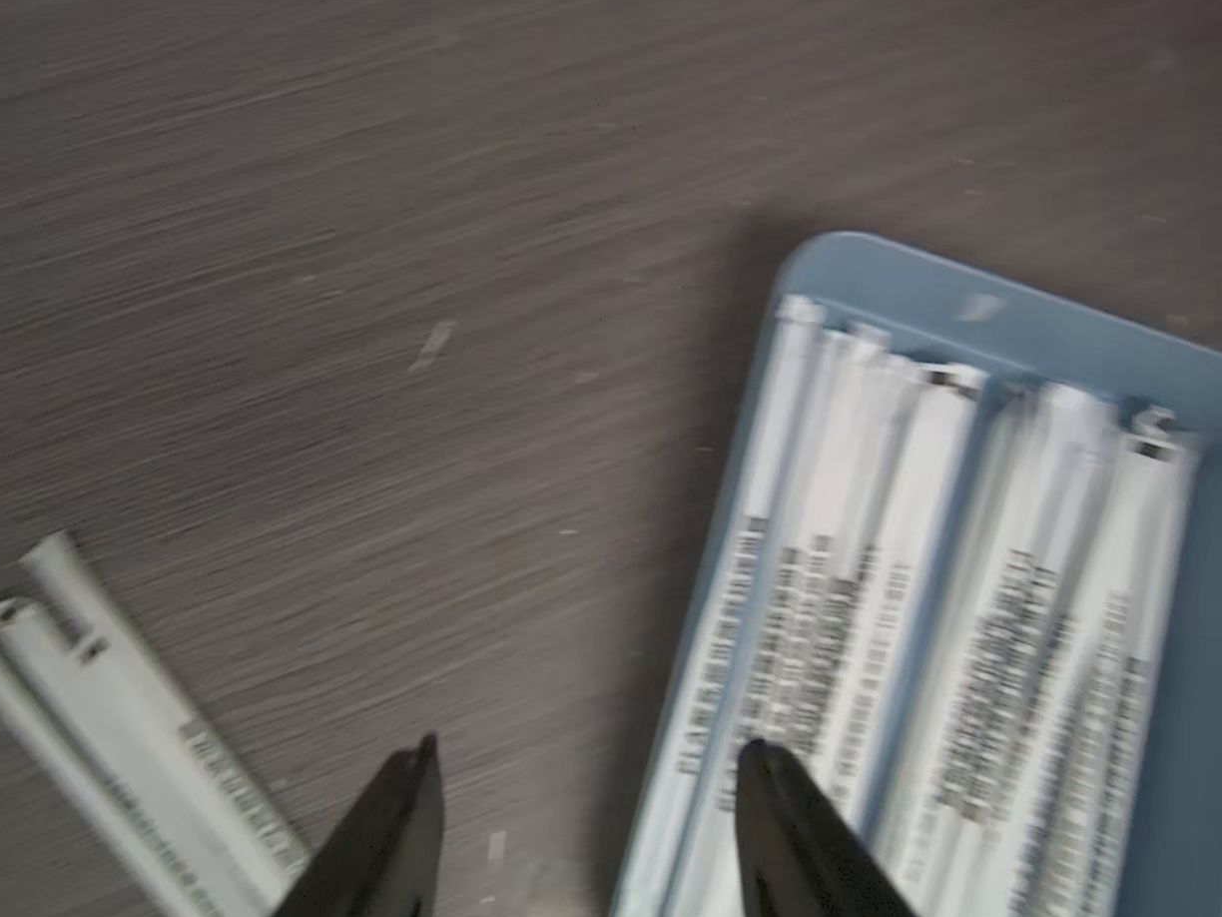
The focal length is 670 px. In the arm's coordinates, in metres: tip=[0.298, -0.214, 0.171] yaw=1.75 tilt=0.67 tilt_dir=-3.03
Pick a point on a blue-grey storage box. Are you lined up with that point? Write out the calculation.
Blue-grey storage box: pixel (875, 281)
Going straight down, the gripper lands at: (549, 650)
Gap right in the image: about 0.117 m
Gap up in the image: about 0.122 m
Image right, in the arm's axes = (cos(yaw), sin(yaw)) = (cos(1.75), sin(1.75)) = (-0.178, 0.984)
Image up, in the arm's axes = (-sin(yaw), cos(yaw)) = (-0.984, -0.178)
Move = gap right * image right + gap up * image up = 0.117 * (-0.178, 0.984) + 0.122 * (-0.984, -0.178) = (-0.141, 0.093) m
Target = tip + move = (0.298, -0.214) + (-0.141, 0.093) = (0.157, -0.121) m
Distance to move = sqrt((-0.141)^2 + 0.093^2) = 0.169 m
Lined up (within 0.02 m)? 0.169 >= 0.02, so no
